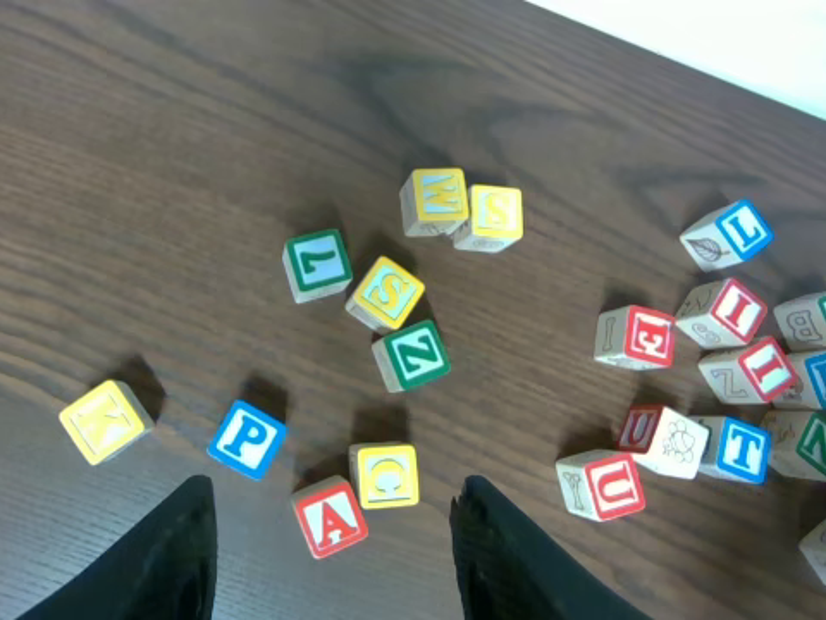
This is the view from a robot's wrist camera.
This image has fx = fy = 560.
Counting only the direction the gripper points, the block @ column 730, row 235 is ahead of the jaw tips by 25.1 cm.
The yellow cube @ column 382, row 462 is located 19.4 cm from the end effector's fingertips.
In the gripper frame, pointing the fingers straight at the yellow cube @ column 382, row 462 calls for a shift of 2.6 cm to the right and 12.1 cm down.
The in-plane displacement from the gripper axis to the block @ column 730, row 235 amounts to 24.1 cm to the right and 3.4 cm down.
